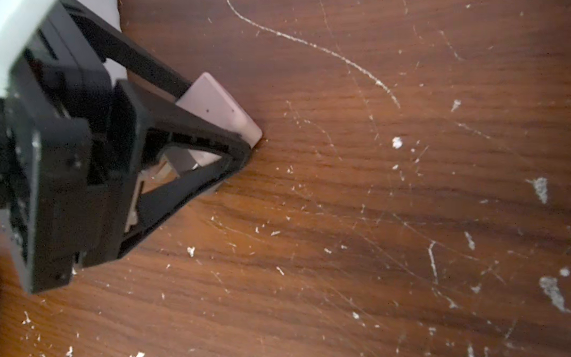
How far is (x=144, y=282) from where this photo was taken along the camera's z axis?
0.211 m

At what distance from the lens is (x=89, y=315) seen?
0.728ft

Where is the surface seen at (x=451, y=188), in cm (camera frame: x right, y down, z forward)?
(7.2, 0.5, 15.9)

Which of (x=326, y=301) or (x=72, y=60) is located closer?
(x=72, y=60)

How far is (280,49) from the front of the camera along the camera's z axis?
0.727 feet

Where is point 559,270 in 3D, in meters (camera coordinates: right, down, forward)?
(0.102, 0.033, 0.135)

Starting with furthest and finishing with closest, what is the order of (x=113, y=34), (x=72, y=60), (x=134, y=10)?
(x=134, y=10) > (x=113, y=34) > (x=72, y=60)

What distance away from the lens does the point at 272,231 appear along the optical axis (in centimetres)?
18.7

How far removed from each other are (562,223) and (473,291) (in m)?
0.040

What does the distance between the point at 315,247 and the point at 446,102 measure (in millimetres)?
87

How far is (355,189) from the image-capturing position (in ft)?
0.579

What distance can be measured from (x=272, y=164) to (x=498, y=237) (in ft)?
0.362

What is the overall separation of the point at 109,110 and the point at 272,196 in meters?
0.091

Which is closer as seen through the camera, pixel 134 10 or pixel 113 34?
pixel 113 34

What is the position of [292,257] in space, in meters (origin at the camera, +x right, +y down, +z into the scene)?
(0.004, 0.038, 0.178)

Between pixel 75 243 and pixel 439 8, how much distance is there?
190 mm

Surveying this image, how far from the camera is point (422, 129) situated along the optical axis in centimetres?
17.3

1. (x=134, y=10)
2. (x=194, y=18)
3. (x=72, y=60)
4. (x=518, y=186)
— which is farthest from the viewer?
(x=134, y=10)

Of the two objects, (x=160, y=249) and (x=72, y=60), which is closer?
(x=72, y=60)

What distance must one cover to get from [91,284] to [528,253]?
0.243 m

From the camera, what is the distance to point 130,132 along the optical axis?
123mm

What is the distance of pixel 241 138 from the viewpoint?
0.599 ft

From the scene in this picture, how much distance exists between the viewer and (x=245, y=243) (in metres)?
0.192
